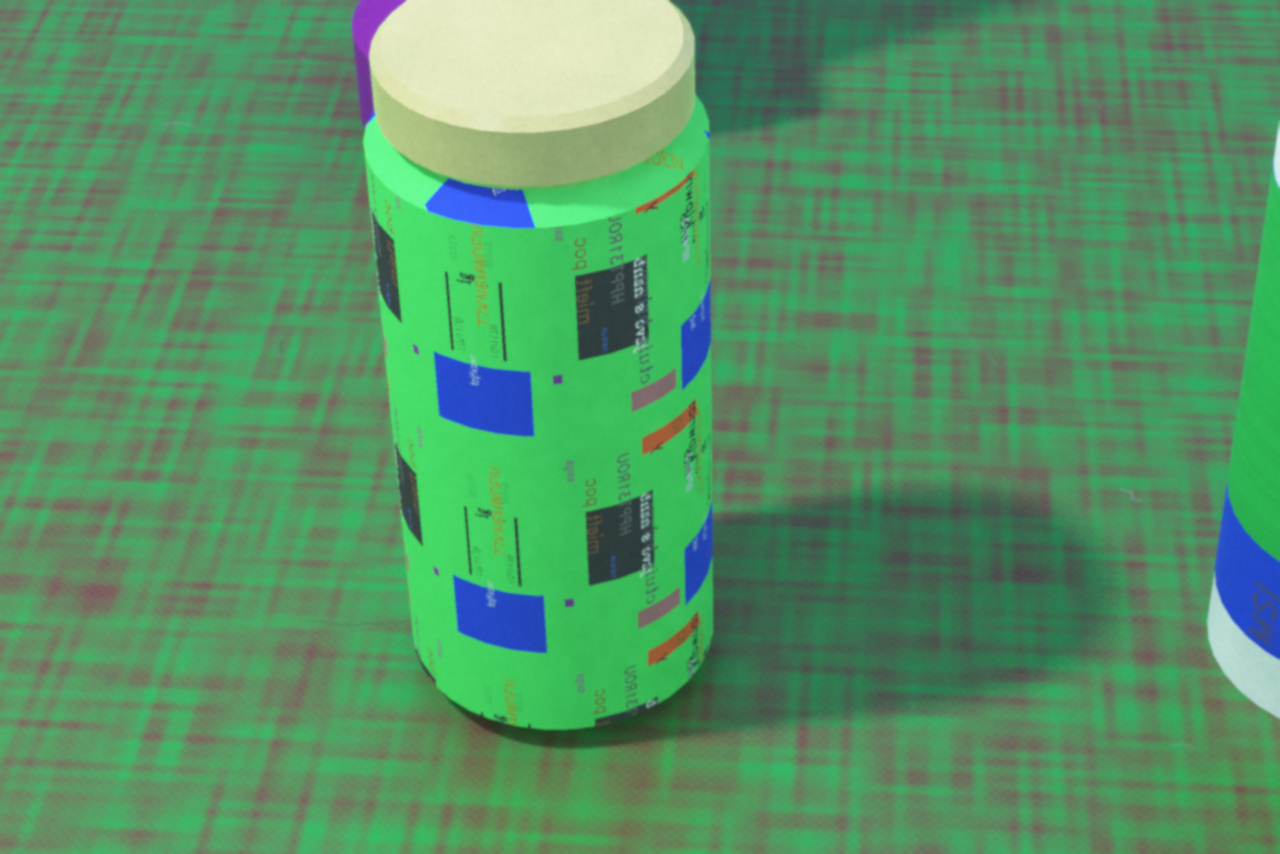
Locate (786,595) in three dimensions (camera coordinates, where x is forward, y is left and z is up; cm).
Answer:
(58.9, -3.2, -3.7)

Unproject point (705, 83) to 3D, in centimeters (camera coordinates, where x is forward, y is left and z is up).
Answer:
(75.9, -1.8, 9.6)

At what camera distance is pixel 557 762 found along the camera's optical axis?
1.805 feet

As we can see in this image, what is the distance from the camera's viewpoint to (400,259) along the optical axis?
0.492 metres

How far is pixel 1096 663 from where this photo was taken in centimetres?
57.0

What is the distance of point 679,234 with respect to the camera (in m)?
0.490

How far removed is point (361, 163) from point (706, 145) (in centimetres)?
25.3

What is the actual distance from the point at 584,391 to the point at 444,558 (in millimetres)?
55

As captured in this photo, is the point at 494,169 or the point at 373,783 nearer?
the point at 494,169

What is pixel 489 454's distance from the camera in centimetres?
50.7

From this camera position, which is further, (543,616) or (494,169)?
(543,616)

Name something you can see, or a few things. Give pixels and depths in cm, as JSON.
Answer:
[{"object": "jar", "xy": [547, 348], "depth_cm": 49.0}]

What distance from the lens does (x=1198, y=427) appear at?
63.2cm

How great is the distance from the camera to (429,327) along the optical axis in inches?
19.52

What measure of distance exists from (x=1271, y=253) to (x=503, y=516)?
15.3 cm

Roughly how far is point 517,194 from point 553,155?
0.037 ft

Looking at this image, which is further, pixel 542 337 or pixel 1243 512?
pixel 1243 512

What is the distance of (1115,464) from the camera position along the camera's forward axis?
62.2 cm
